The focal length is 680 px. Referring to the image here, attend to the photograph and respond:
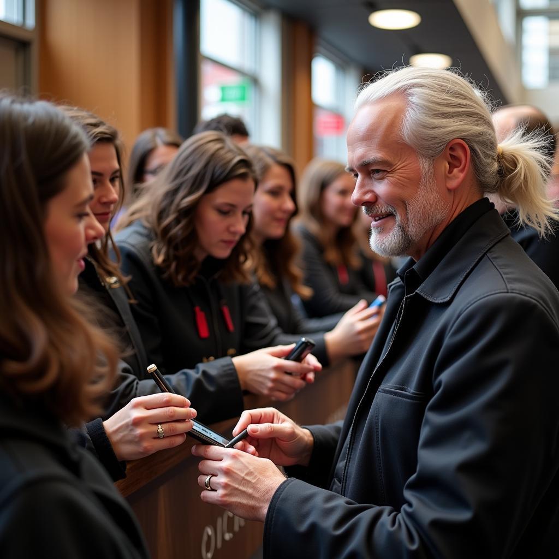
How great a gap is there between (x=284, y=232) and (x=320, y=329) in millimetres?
554

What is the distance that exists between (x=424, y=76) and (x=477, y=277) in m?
0.57

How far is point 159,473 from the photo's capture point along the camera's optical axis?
173 cm

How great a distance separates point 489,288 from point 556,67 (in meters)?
15.7

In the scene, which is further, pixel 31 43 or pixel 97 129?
pixel 31 43

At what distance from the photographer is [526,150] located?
1788 mm

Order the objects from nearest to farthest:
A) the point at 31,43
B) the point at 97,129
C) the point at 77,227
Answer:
1. the point at 77,227
2. the point at 97,129
3. the point at 31,43

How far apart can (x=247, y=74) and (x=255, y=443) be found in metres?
6.38

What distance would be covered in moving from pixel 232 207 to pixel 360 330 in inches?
30.0

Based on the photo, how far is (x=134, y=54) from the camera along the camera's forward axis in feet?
15.9

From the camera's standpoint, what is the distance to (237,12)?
7.11m

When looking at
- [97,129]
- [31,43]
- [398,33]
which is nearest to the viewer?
[97,129]

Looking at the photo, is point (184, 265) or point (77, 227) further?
point (184, 265)

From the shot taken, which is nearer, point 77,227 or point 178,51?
point 77,227

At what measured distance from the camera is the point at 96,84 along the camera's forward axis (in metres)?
4.86

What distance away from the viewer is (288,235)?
3.66m

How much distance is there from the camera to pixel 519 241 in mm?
2486

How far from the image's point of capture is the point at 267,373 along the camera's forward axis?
213 centimetres

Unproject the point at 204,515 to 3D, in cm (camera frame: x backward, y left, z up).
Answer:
(-204, 22, -71)

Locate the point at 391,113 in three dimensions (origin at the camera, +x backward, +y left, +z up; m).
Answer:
(-1.63, -0.27, 0.40)

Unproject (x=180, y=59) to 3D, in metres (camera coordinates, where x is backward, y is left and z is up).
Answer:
(-5.07, 0.73, 1.64)

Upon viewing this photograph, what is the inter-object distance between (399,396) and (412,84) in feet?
2.50

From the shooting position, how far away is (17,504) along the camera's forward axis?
2.61ft
